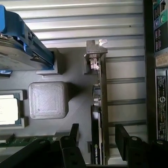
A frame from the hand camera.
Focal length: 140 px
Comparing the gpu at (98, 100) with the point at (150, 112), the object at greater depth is the point at (150, 112).
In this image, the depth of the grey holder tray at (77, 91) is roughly 24.4cm.
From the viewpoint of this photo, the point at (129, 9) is 24.9cm away.
